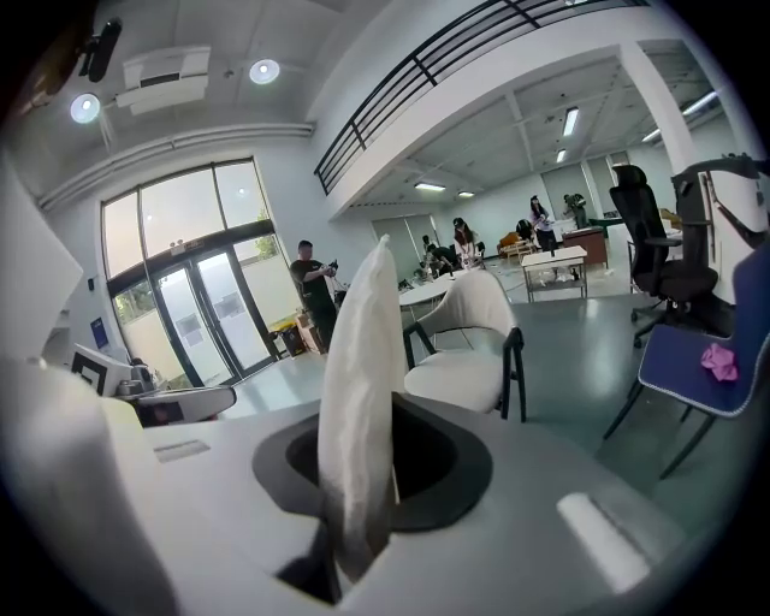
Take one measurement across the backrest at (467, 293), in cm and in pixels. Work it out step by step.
True size: about 27.1 cm
Opposite edges: (467, 326), (468, 270)
Size in pixels = sqrt((468 - 467)^2 + (326 - 270)^2) = 56 px
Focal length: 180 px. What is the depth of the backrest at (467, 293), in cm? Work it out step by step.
Depth = focal length * true size / size in pixels = 180 * 27.1 / 56 = 87.1 cm
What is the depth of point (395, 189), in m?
3.947
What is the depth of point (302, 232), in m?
3.468
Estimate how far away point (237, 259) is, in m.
2.902
